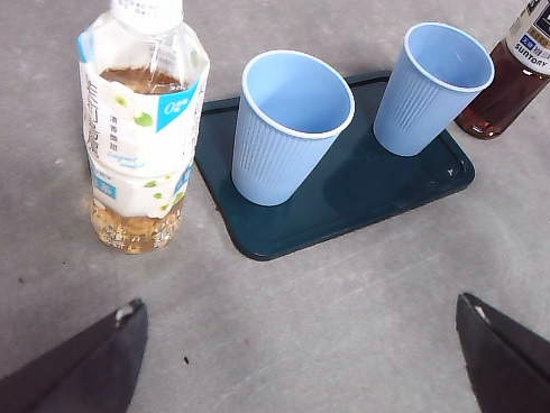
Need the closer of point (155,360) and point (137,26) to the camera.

point (137,26)

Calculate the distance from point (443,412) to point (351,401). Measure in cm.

roughly 7.2 centimeters

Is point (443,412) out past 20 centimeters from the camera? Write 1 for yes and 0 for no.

1

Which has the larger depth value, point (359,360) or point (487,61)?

point (487,61)

